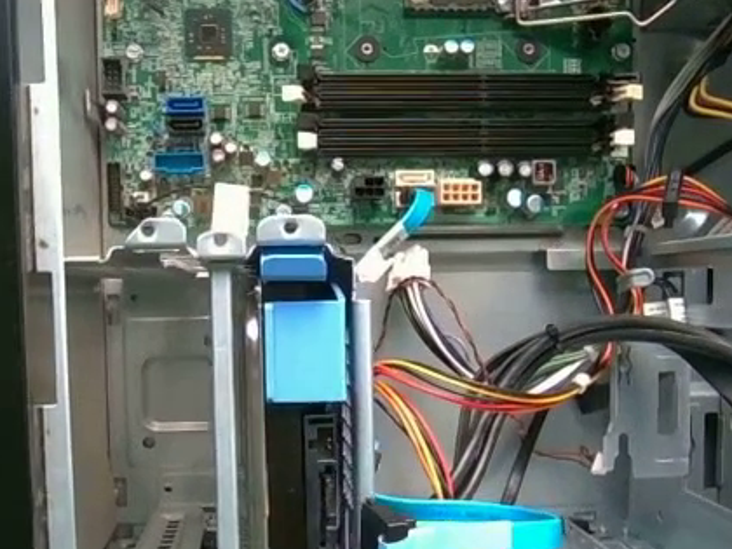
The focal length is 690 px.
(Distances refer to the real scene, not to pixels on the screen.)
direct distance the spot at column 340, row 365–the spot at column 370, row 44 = 7.9 inches
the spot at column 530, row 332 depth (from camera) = 14.0 inches
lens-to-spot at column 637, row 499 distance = 13.6 inches
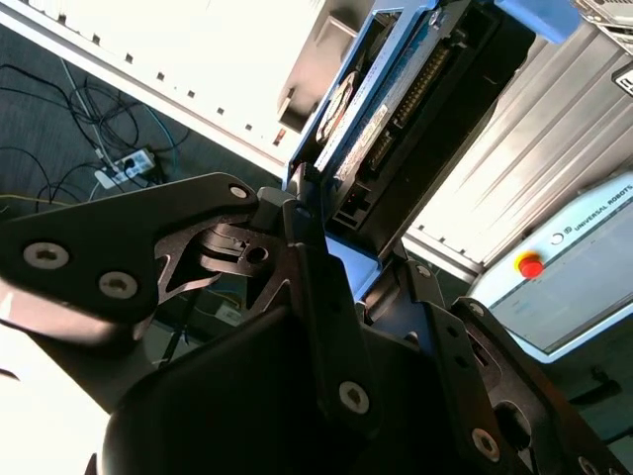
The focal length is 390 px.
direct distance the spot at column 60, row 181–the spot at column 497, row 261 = 60.8 inches
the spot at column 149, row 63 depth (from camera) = 18.3 inches
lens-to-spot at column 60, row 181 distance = 57.9 inches
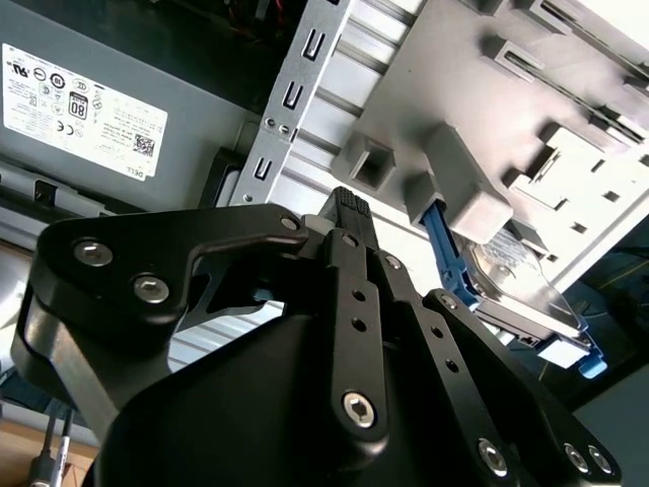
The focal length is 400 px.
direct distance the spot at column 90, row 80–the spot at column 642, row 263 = 66.0 inches
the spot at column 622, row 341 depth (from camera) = 61.0 inches
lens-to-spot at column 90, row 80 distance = 7.4 inches
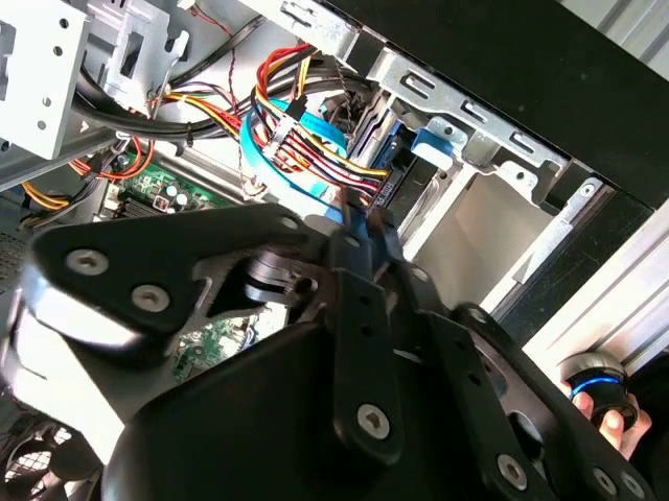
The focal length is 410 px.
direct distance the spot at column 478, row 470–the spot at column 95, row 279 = 2.7 inches
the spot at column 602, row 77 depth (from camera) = 5.5 inches
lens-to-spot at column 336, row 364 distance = 2.8 inches
